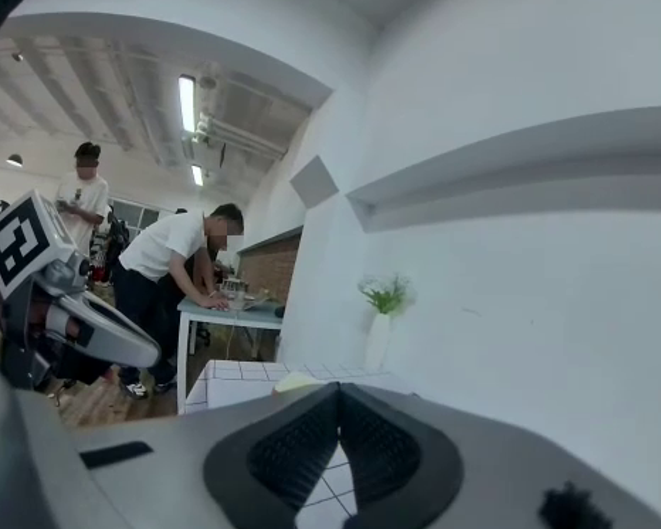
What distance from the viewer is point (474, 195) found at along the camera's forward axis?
58.9cm

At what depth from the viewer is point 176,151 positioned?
175.36 inches

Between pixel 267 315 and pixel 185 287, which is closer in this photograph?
pixel 185 287

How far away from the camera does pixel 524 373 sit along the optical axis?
1.188ft

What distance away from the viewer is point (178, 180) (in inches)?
197.56

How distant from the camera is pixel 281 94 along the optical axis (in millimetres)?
2236

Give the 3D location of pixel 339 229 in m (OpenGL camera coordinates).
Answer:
(0.043, 0.170, -1.008)

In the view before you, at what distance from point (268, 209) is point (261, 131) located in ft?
4.576

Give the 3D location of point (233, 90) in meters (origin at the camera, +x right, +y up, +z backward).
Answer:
(-1.312, 2.329, -2.283)

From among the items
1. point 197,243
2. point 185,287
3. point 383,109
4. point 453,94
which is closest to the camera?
point 453,94

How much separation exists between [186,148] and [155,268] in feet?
11.042

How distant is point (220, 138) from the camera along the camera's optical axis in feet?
9.381

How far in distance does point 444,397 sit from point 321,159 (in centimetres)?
107.3

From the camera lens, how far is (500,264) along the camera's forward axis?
19.14 inches

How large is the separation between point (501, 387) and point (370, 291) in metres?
0.508

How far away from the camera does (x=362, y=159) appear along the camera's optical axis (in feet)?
3.124

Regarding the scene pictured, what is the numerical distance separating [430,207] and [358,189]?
1.094 ft

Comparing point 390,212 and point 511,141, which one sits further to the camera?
point 390,212

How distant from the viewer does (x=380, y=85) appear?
98.2 cm

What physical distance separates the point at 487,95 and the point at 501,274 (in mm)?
511

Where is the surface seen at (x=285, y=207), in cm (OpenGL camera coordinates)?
(-46.7, 59.2, -217.3)

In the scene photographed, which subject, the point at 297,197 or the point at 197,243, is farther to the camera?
the point at 297,197

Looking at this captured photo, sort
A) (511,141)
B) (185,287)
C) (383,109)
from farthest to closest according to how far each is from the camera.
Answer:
(185,287)
(383,109)
(511,141)
